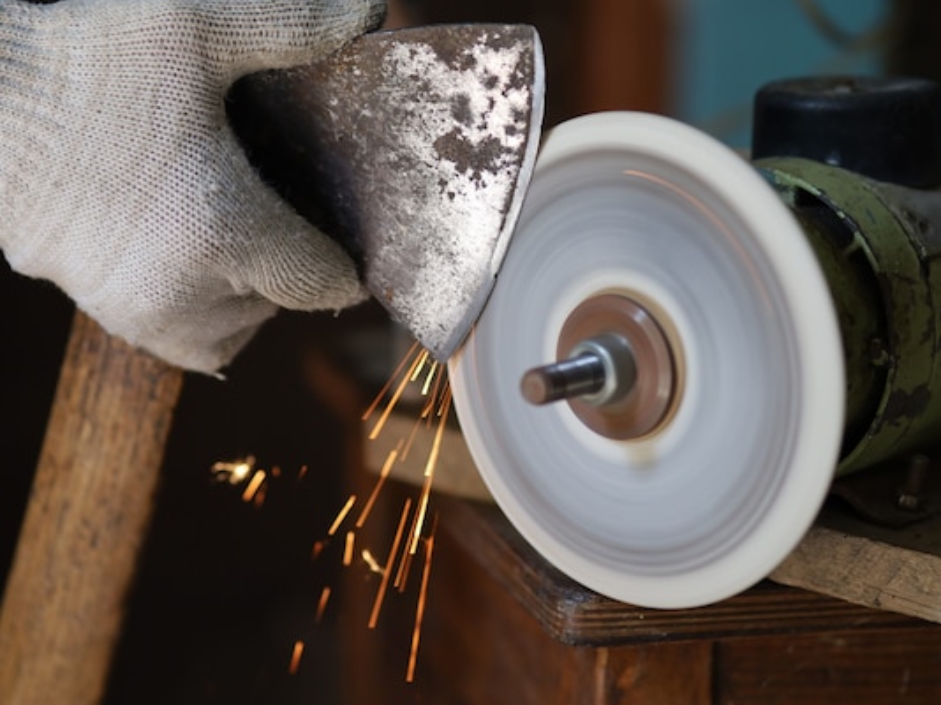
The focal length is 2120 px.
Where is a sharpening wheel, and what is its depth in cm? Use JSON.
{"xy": [663, 363], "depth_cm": 80.6}
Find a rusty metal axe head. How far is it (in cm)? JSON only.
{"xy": [407, 159], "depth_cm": 84.4}
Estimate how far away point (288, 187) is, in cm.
89.0
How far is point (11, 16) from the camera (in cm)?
83.0
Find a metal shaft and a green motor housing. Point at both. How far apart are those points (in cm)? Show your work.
Metal shaft: at (564, 379), depth ≈ 79.9 cm
Green motor housing: at (936, 258), depth ≈ 86.3 cm
Offset in the image plane ≈ 15.9 cm
Depth offset = 86.3 - 79.9 = 6.4 cm
Straight-line distance = √(offset in the image plane² + depth offset²) = √(15.9² + 6.4²) = 17.1 cm
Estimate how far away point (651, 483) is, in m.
0.817
